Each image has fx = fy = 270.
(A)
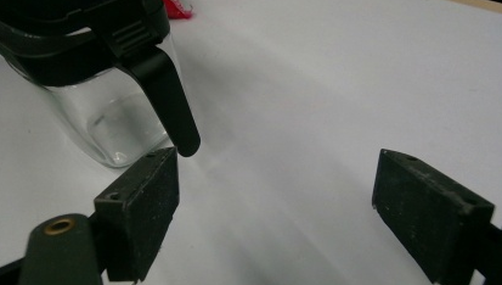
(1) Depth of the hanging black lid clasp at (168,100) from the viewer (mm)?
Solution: 124
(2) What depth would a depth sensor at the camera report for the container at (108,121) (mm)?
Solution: 144
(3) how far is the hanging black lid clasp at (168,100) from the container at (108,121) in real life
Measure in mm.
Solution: 45
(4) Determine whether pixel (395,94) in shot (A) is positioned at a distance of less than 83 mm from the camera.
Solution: no
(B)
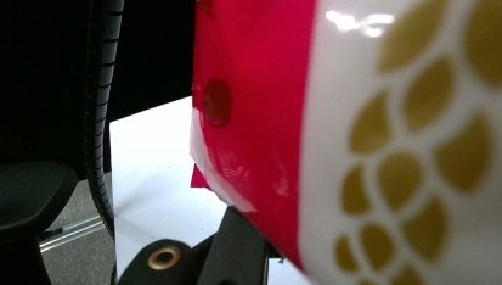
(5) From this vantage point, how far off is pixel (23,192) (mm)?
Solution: 242
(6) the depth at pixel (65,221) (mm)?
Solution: 1181
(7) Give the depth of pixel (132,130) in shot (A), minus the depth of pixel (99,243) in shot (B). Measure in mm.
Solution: -897
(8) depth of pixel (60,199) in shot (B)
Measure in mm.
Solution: 250
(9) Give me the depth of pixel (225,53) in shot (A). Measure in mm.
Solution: 253
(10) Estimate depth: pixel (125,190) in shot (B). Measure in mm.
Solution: 265
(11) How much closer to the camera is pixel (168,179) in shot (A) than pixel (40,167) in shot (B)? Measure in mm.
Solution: 184
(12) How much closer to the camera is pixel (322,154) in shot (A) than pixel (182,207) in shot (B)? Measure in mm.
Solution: 66
